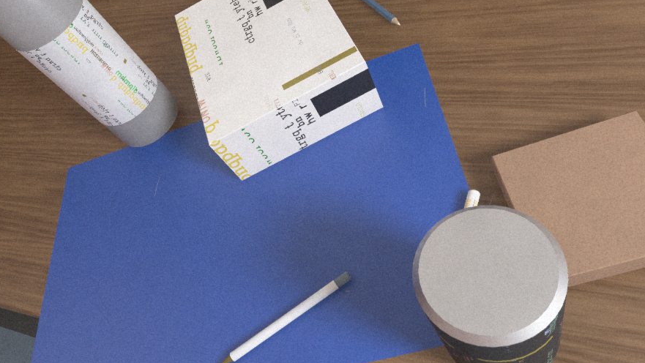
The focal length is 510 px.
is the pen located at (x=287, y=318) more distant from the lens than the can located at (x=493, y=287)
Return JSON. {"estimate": true}
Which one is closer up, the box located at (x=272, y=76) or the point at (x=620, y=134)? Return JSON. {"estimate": "point at (x=620, y=134)"}
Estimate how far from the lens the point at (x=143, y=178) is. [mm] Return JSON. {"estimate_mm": 529}
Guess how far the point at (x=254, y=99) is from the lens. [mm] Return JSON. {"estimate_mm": 441}
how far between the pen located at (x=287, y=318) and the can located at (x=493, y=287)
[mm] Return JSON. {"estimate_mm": 186}
